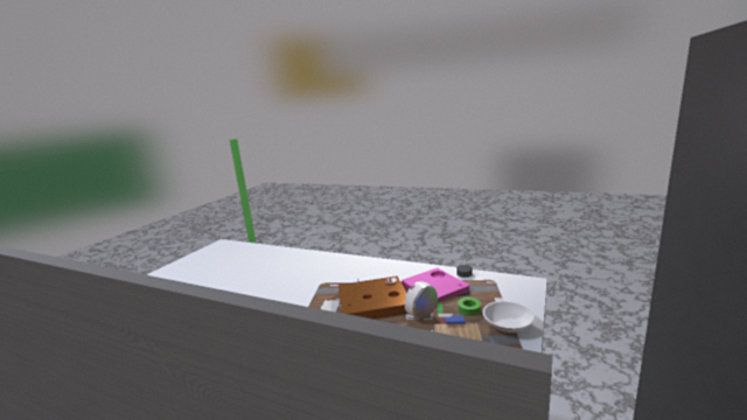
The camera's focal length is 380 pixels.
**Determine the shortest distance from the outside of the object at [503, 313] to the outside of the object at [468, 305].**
Approximately 0.02 m.

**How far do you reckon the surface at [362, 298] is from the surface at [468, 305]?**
Approximately 0.27 m.

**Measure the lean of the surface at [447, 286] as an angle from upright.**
Approximately 89 deg.

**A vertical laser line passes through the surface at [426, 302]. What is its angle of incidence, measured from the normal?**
Approximately 90 deg.

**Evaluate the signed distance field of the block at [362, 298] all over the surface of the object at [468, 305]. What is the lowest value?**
Approximately 0.11 m.

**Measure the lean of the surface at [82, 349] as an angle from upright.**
Approximately 0 deg.

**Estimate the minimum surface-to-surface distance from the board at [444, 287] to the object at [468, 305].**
Approximately 0.04 m.

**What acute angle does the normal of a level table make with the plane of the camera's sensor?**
Approximately 17 deg.

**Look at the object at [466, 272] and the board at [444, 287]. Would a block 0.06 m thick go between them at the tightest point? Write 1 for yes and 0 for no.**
0

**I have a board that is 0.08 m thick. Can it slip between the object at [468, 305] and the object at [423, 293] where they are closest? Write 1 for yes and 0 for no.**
0

